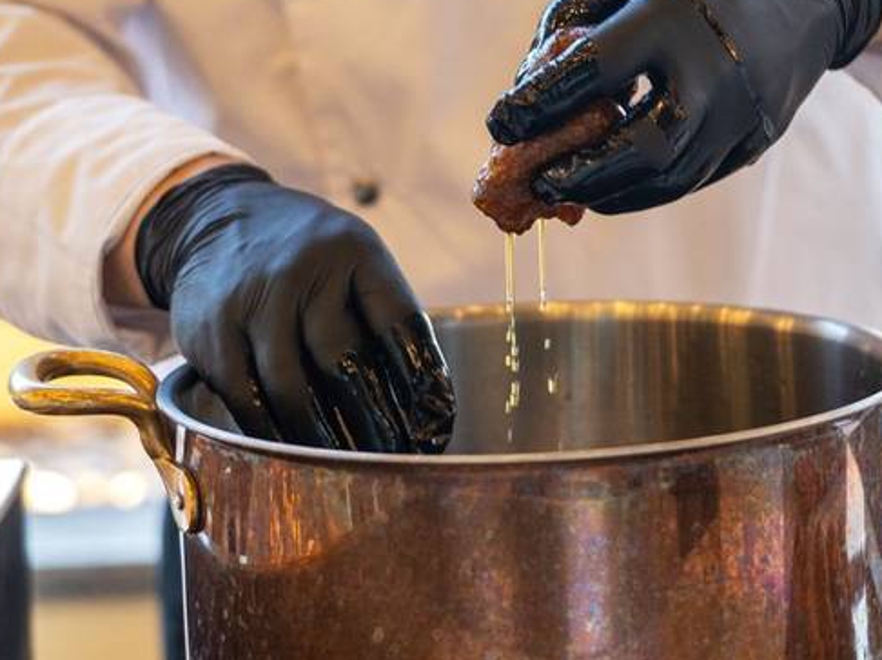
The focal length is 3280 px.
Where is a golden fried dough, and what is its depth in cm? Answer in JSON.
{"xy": [538, 155], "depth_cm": 126.4}
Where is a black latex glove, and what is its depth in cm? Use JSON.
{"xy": [296, 314], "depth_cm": 129.5}
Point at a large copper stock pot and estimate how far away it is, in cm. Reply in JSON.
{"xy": [556, 577], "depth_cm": 109.7}
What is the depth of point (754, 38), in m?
1.31
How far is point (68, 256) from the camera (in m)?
1.52
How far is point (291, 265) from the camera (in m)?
1.30
